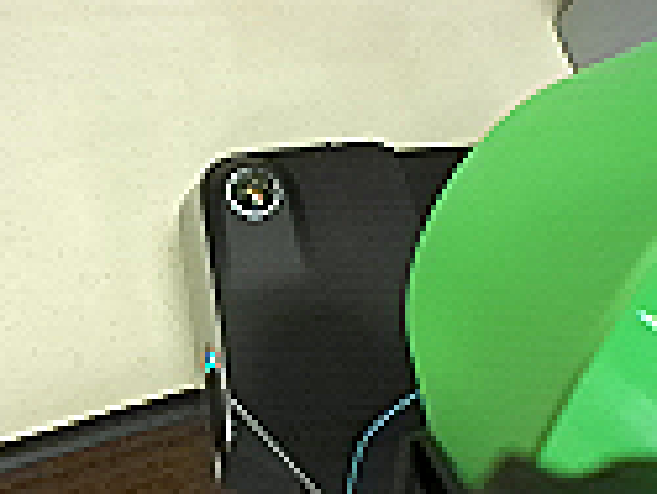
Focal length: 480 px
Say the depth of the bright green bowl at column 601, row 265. 10.4 cm
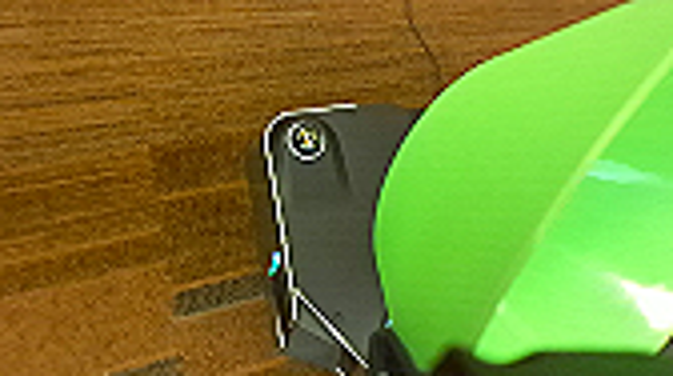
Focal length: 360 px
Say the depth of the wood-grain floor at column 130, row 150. 74.4 cm
